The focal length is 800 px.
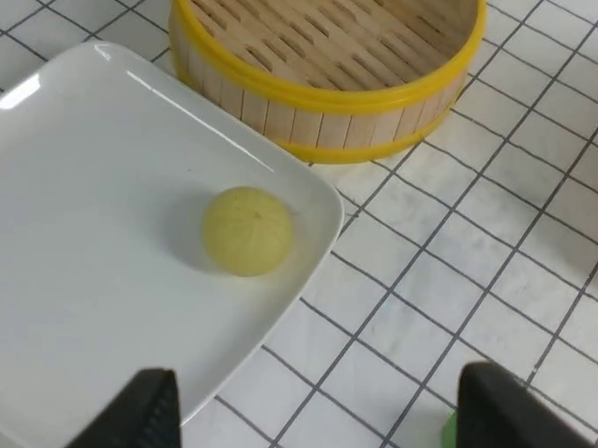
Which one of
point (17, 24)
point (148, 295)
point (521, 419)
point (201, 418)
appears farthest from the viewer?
point (17, 24)

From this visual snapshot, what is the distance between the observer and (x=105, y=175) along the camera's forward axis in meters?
0.517

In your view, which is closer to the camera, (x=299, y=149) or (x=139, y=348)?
(x=139, y=348)

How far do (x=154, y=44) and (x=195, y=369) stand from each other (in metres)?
0.270

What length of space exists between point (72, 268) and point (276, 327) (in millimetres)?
127

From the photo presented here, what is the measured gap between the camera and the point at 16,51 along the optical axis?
1.905 feet

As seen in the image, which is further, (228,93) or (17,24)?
(17,24)

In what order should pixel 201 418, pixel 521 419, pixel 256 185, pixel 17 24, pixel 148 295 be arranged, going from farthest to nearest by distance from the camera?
pixel 17 24, pixel 256 185, pixel 148 295, pixel 201 418, pixel 521 419

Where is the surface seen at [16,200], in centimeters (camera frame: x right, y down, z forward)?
(-17.8, -1.5, 50.0)

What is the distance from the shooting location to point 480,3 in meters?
0.562

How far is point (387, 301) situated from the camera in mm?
492

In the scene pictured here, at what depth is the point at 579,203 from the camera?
0.553 meters

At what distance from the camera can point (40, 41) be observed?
0.589m

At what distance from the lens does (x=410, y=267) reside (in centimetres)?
50.9

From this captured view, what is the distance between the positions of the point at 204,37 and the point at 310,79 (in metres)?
0.083

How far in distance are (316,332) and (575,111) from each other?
0.912ft

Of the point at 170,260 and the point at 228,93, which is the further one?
the point at 228,93

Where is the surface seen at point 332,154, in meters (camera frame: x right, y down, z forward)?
(0.023, -0.047, 0.541)

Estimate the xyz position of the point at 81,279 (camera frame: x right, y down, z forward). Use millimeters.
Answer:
(-129, 33, 473)

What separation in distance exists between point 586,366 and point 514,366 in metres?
0.044

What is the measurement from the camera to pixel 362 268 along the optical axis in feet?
1.653

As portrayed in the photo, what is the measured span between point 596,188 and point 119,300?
1.096ft

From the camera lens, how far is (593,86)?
620 mm
